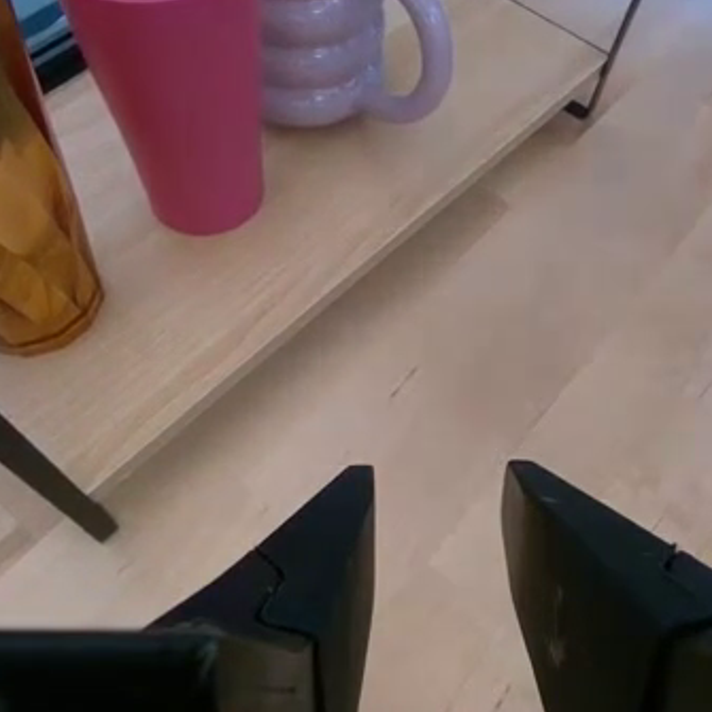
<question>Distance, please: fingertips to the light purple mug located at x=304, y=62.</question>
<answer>Distance is 28.4 centimetres.</answer>
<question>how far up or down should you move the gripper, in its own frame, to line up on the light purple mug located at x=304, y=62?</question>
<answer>You'd move 8.6 centimetres up.</answer>
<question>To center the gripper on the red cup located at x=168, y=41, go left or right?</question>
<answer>For the red cup located at x=168, y=41, it's left.</answer>
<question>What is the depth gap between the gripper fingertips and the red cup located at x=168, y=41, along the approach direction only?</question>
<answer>17.1 centimetres more.</answer>
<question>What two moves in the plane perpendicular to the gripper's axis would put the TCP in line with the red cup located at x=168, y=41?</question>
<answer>You'd move 7.9 centimetres left and 8.5 centimetres up.</answer>
